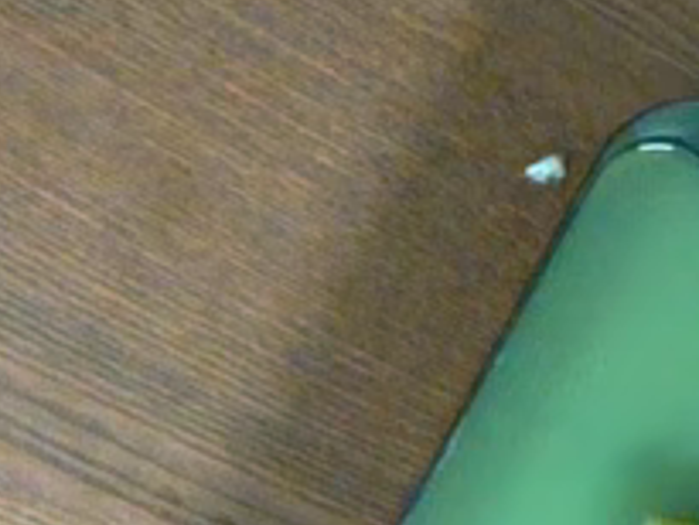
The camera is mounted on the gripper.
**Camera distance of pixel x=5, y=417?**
28.8 cm

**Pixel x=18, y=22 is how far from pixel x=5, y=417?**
9.5 cm

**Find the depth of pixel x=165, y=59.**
28.5 cm

